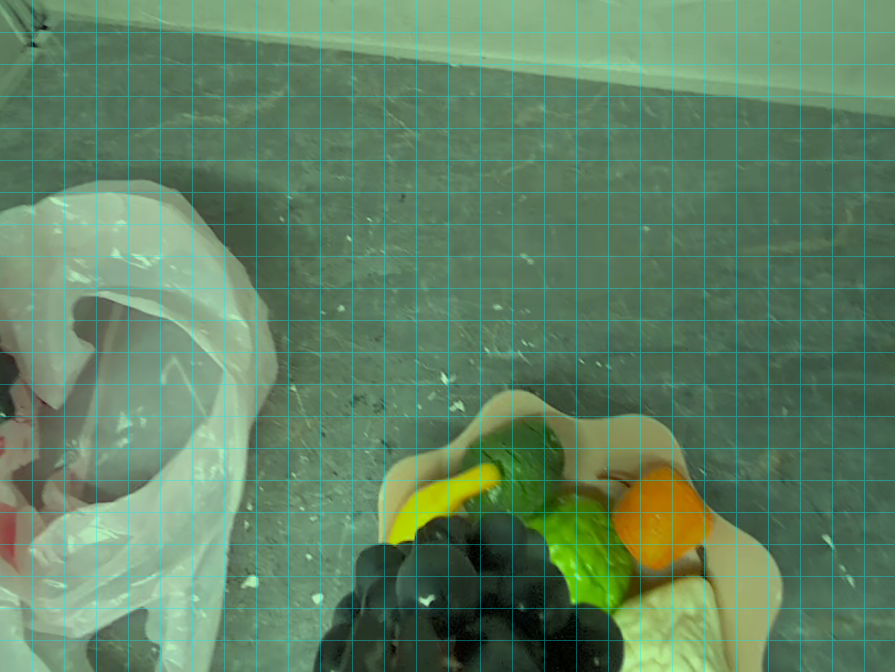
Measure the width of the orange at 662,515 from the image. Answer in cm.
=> ~5.2 cm
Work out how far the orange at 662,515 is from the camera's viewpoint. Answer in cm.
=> ~36.0 cm
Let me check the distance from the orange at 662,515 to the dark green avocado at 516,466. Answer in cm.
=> ~8.8 cm
